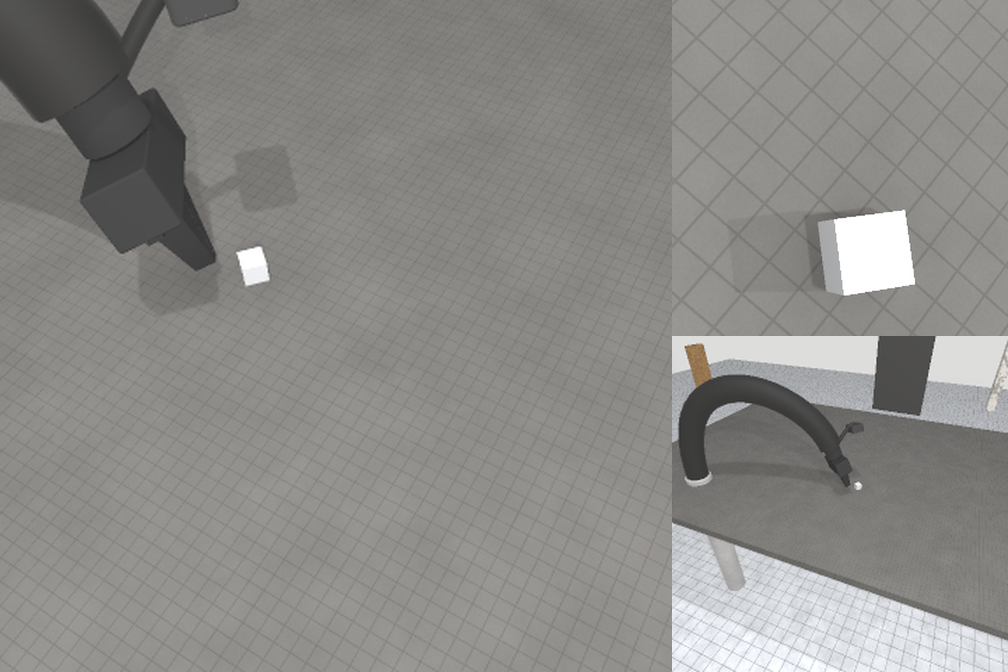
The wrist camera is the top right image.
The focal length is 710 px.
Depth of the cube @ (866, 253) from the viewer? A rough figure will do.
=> 7 inches
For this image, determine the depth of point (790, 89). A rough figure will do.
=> 8 inches
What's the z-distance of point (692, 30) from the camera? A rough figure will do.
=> 8 inches
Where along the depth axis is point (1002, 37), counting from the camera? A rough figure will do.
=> 9 inches
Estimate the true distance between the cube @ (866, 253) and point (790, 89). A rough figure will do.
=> 2 inches
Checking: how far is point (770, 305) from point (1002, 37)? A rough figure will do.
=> 4 inches
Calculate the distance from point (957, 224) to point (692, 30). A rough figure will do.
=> 4 inches
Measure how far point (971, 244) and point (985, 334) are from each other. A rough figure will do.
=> 1 inch
